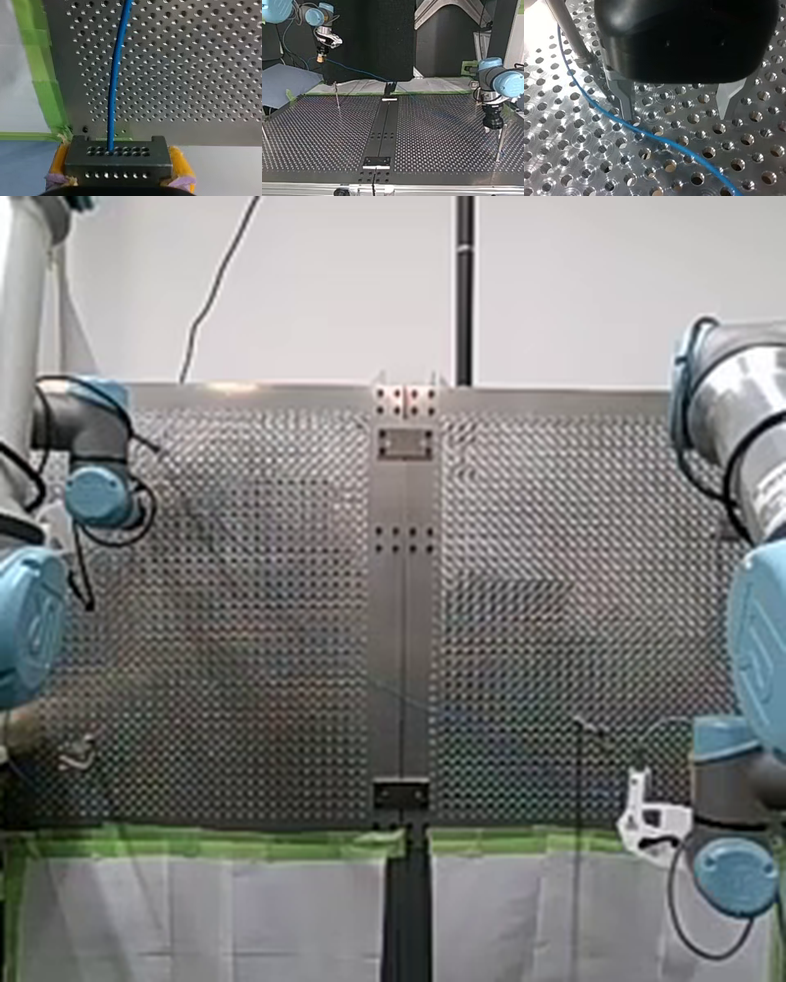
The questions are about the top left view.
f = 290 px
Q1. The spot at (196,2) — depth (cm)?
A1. About 38.5cm.

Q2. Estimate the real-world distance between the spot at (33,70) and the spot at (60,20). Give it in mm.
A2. It comes to 101mm.

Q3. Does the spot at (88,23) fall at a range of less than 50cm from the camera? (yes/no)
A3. yes

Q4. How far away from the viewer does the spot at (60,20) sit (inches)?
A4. It's about 16.2in away.

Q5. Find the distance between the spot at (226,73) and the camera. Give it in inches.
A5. About 17.8in from the camera.

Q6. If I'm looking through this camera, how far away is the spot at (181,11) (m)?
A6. The spot at (181,11) sits about 0.396m away.

